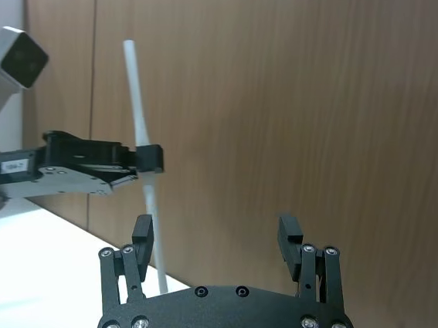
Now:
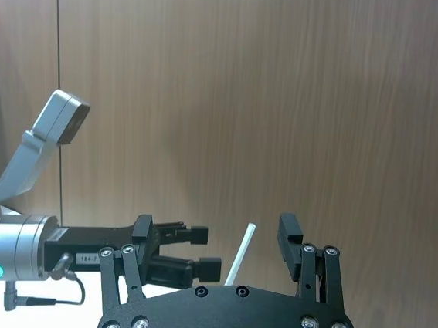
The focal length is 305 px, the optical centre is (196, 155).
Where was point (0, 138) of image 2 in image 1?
[34, 137]
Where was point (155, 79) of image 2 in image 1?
[188, 83]
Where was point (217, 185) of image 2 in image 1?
[246, 190]
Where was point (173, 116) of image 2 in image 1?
[204, 121]
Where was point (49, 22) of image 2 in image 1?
[86, 27]
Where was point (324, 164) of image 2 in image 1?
[358, 173]
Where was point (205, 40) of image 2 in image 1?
[239, 46]
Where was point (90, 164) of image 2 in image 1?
hidden
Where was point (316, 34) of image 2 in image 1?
[354, 41]
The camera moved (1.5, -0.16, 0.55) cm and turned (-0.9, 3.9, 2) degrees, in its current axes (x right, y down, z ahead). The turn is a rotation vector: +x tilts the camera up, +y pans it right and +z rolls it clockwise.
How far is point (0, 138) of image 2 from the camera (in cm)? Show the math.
Match in image 1: (34, 137)
Lens distortion: small
With the camera's turn undone = (34, 137) rotated by (0.9, -3.9, -2) degrees = (6, 138)
Parallax in x = 6 − 0 = 6 px, too small to triangulate
Depth by eye ≈ 85.0 cm
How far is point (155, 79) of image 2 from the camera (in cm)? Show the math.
Match in image 1: (188, 83)
Lens distortion: small
With the camera's turn undone = (188, 83) rotated by (0.9, -3.9, -2) degrees = (164, 78)
Parallax in x = 164 − 155 = 9 px, too small to triangulate
Depth by eye ≈ 51.5 cm
